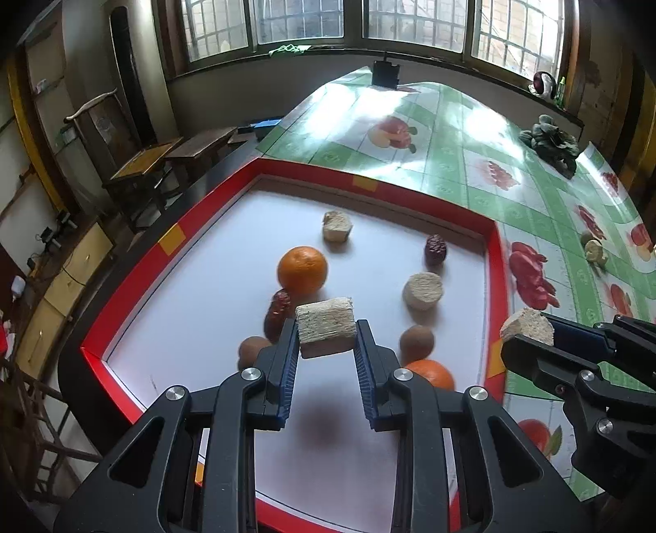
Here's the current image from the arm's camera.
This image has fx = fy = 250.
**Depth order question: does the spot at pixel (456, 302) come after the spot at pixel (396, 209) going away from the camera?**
No.

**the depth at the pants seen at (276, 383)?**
Not in this picture.

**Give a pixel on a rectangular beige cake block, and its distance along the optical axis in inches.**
(326, 324), 4.4in

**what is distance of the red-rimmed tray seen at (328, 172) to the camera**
9.7in.

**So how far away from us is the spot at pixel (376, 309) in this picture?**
6.7in.

